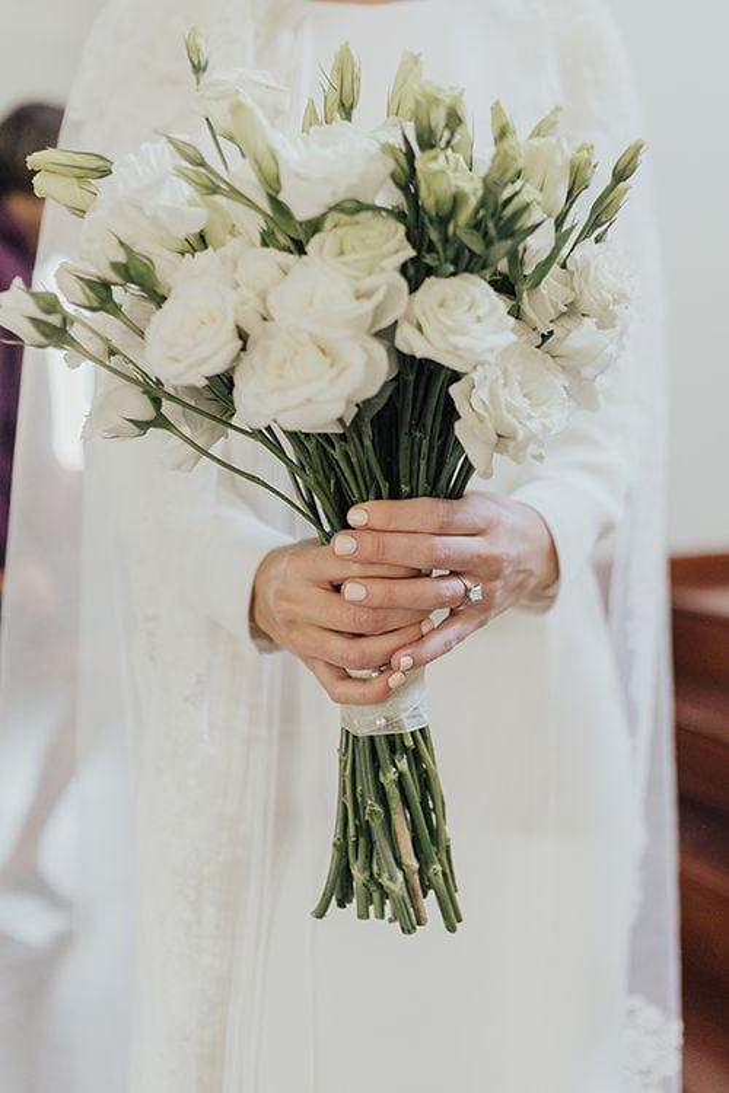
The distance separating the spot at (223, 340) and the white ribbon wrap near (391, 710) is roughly 28.5 cm.
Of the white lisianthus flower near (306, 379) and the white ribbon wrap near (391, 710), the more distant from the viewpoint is the white ribbon wrap.
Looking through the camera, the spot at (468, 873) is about 129.0 cm away.
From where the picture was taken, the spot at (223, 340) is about 95.4 cm away.
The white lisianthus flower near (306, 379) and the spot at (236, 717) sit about 39.9 cm from each other.
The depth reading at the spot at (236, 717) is 126.7 cm.
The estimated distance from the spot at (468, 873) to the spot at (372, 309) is 52.1 cm.
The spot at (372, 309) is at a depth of 94.4 cm.
